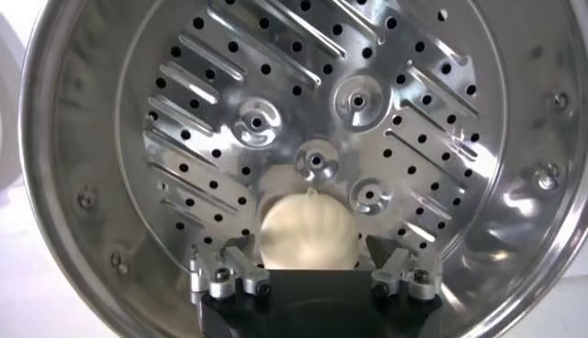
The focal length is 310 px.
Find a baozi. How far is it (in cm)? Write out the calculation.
Position in the image: (308, 230)
Endpoints: (260, 229), (357, 229)
Apparent span = 357 - 260 = 97 px
Physical span ≈ 7.8 cm
Depth = focal length * physical span / apparent span = 310 * 7.8 / 97 = 24.9 cm
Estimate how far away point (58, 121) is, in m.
0.146
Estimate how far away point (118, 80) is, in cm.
18.8
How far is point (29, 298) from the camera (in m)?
0.438
